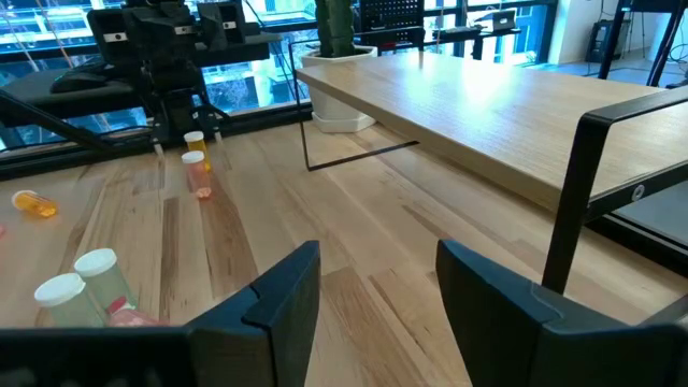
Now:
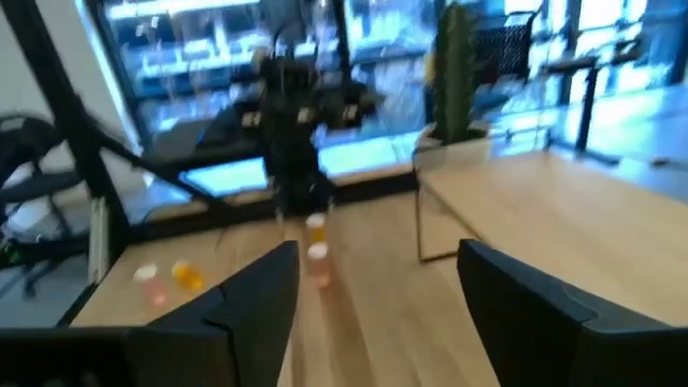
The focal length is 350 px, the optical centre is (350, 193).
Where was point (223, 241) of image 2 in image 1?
[88, 173]
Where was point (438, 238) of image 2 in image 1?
[324, 150]
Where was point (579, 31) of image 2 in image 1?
[468, 8]
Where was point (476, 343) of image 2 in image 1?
[357, 220]
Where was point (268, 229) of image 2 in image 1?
[144, 159]
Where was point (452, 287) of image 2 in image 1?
[337, 184]
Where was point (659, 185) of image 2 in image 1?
hidden
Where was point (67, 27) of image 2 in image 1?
out of view
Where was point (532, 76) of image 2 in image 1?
[427, 39]
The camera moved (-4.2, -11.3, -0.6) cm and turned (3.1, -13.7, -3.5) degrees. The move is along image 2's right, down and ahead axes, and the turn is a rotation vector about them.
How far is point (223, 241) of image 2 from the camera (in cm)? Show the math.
Match in image 1: (88, 173)
Lens distortion: small
Without the rotation = (88, 173) rotated by (-3.1, 13.7, 3.5) degrees = (202, 182)
Shift in y = 182 - 241 = -59 px
Pixels from centre = 182 - 193 = -11 px
Depth = (focal length × move down - pixels from centre × move ahead) / shift = (350 × (-11.3) - (-11) × (-0.6)) / (-59) = (-3955 - 6.6) / (-59) = -3961.6 / (-59) = 67.1 cm
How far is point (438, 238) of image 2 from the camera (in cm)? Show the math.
Match in image 1: (324, 150)
Lens distortion: small
Without the rotation = (324, 150) rotated by (-3.1, 13.7, 3.5) degrees = (410, 170)
Shift in y = 170 - 238 = -68 px
Pixels from centre = 170 - 193 = -23 px
Depth = (focal length × move down - pixels from centre × move ahead) / shift = (350 × (-11.3) - (-23) × (-0.6)) / (-68) = (-3955 - 13.8) / (-68) = -3968.8 / (-68) = 58.4 cm
